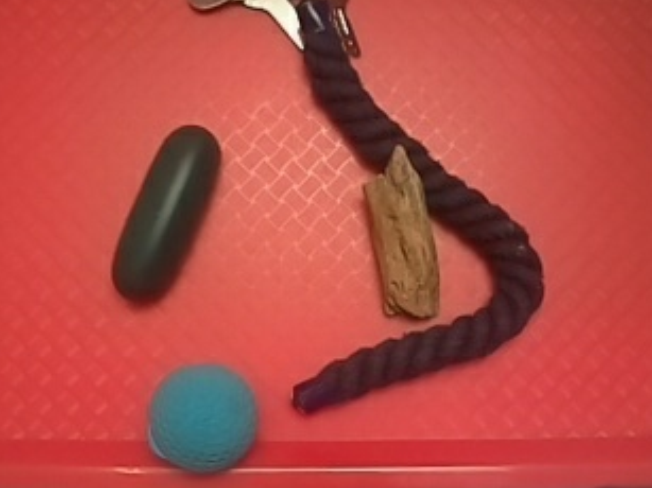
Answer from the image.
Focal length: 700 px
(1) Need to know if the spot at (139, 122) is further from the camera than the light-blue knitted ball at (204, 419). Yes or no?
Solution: Yes
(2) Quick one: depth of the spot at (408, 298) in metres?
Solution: 0.273
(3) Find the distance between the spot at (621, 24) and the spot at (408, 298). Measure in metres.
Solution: 0.152
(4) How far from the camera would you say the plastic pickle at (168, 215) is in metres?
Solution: 0.264
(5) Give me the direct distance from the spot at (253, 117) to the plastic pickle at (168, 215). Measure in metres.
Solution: 0.058
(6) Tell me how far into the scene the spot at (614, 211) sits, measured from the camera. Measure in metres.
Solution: 0.297
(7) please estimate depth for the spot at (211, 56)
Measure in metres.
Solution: 0.295
